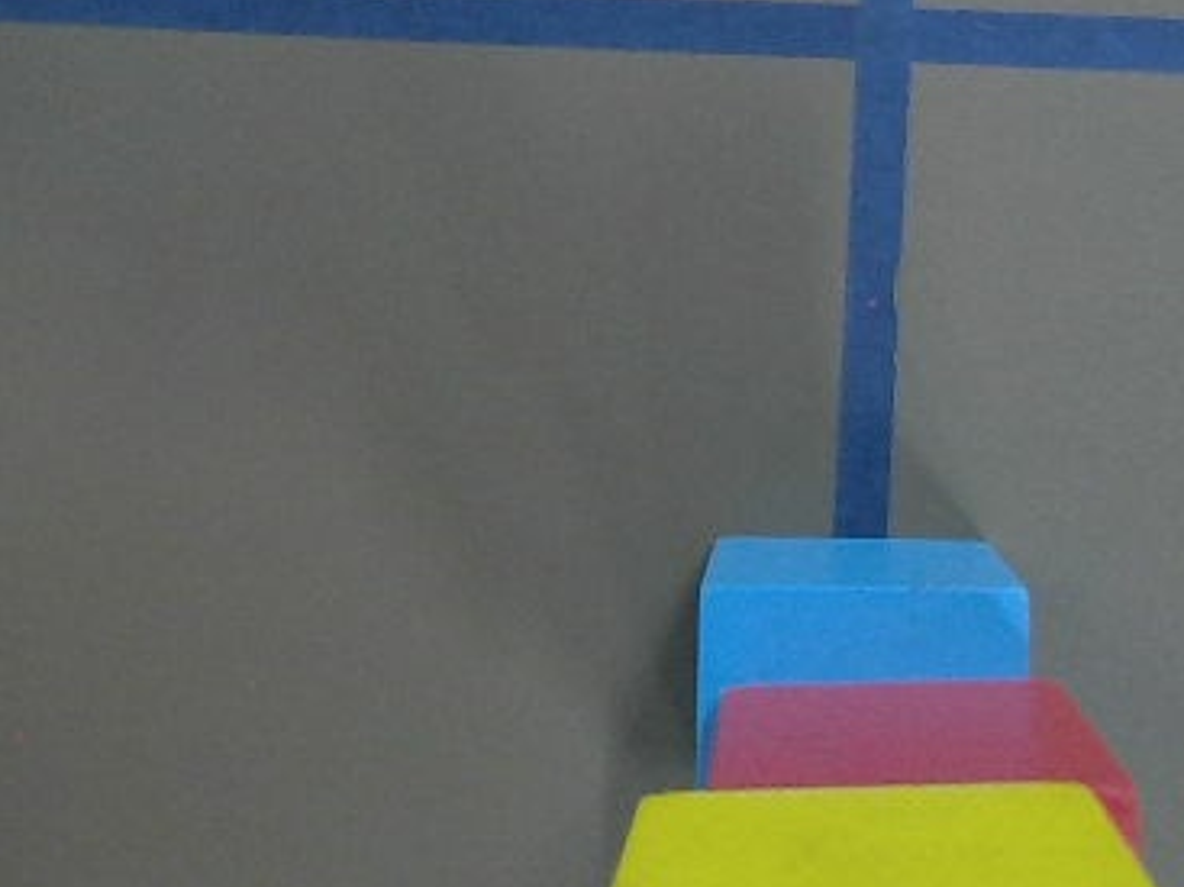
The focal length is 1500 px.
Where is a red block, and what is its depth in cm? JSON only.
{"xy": [846, 733], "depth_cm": 19.9}
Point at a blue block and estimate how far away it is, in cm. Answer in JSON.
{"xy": [795, 607], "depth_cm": 21.8}
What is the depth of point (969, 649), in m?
0.217
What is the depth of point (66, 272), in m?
0.275
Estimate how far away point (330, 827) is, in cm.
27.2
